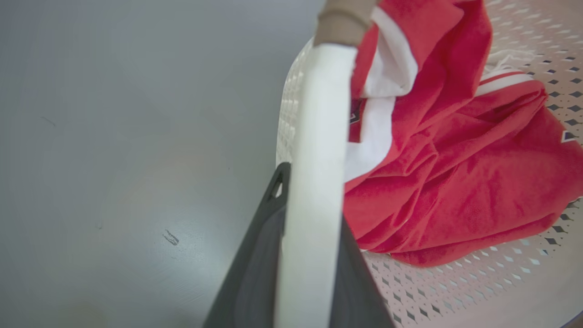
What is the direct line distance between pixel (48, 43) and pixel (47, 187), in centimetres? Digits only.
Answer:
13.8
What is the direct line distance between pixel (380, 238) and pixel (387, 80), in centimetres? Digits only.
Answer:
13.1
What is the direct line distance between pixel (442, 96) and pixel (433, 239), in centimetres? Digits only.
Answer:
13.7
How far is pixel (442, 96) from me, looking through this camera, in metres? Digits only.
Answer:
0.140
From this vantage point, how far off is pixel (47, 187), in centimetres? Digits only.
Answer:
20.3
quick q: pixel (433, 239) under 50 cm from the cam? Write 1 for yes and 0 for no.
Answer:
1
